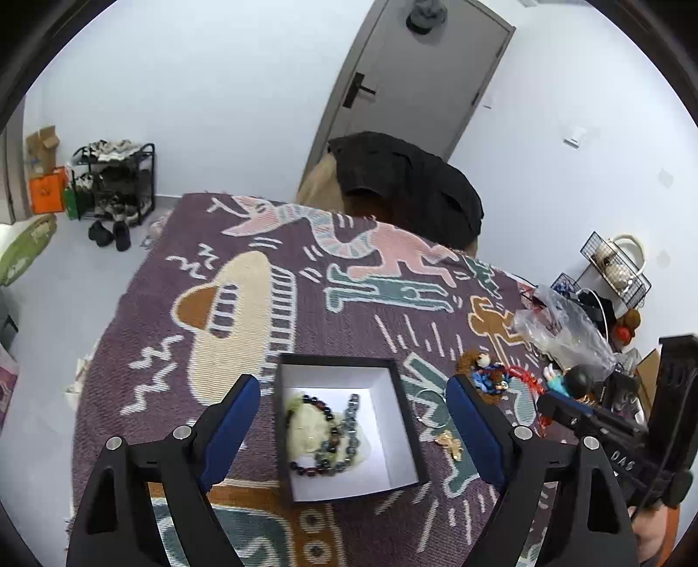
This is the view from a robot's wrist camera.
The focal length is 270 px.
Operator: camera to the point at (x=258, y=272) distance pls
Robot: About 336 millimeters.
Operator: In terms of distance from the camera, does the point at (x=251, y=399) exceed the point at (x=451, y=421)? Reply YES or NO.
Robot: NO.
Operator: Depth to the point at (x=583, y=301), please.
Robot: About 596 millimeters.
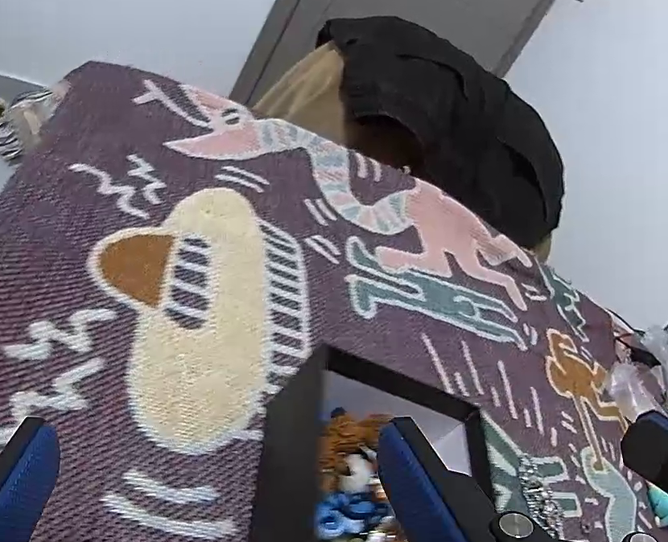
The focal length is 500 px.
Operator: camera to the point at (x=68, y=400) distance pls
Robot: About 192 millimeters.
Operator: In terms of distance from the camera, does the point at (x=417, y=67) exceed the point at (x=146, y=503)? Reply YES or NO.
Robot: YES.
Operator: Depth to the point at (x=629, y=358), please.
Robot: About 671 millimeters.
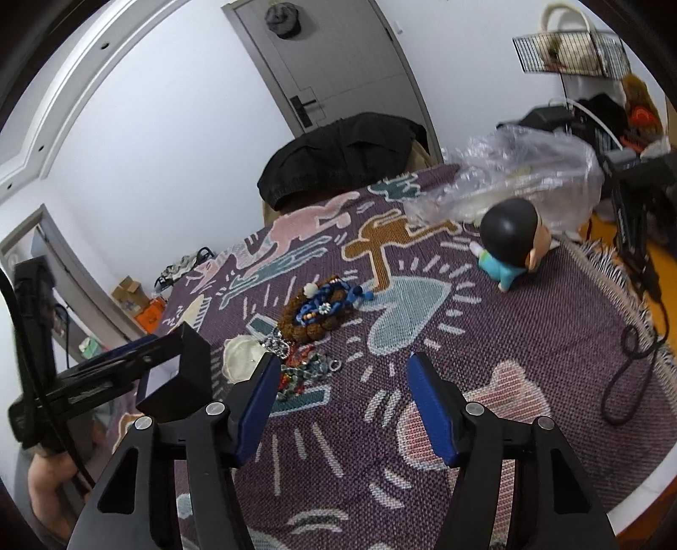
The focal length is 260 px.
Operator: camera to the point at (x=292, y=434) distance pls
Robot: About 210 millimeters.
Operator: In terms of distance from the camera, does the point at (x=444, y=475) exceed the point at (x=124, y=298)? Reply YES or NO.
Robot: NO.
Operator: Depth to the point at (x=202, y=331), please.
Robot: About 414 millimeters.
